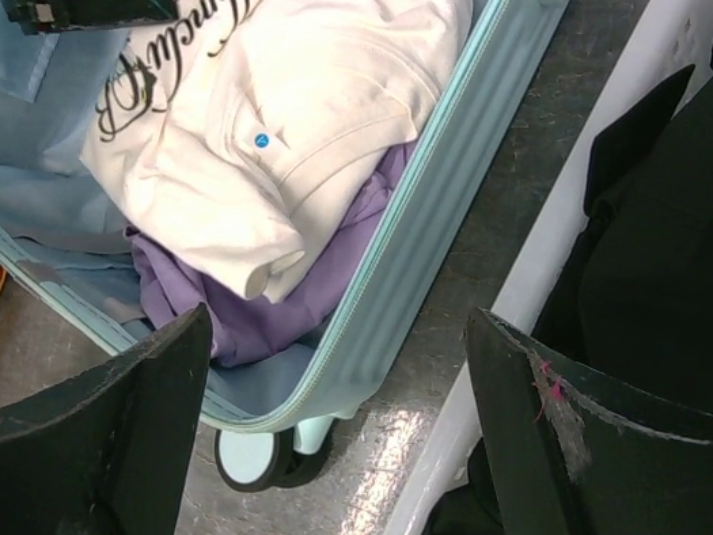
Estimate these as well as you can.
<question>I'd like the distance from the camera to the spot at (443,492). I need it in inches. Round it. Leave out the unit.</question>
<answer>8</answer>
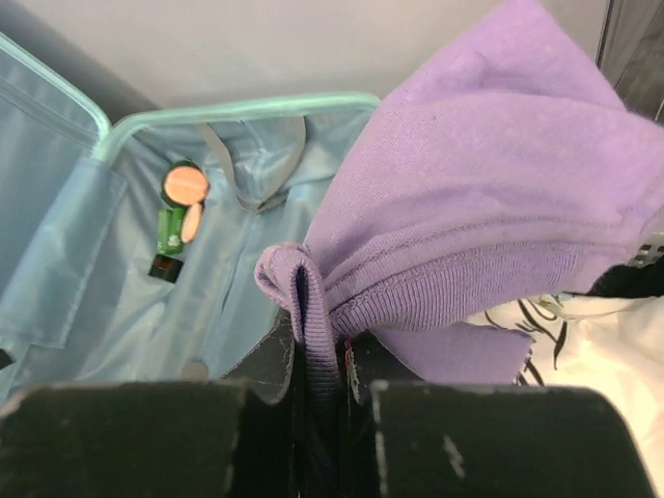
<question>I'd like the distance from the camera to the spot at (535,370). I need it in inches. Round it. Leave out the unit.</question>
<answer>10</answer>
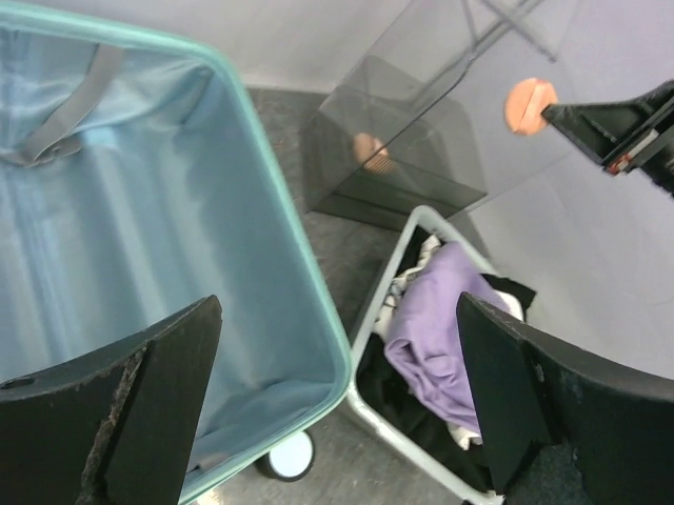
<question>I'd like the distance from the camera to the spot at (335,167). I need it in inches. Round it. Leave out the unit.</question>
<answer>23</answer>
